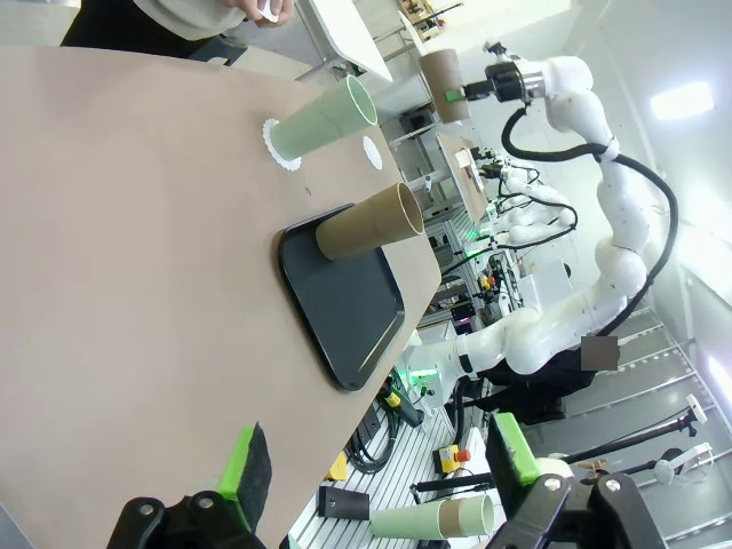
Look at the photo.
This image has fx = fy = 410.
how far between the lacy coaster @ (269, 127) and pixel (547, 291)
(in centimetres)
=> 236.5cm
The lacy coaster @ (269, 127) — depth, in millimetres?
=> 640mm
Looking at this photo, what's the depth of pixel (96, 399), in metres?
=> 0.278m
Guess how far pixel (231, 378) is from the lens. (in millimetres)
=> 422mm
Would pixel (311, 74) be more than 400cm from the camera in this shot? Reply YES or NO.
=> NO
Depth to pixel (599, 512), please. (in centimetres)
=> 7.4cm
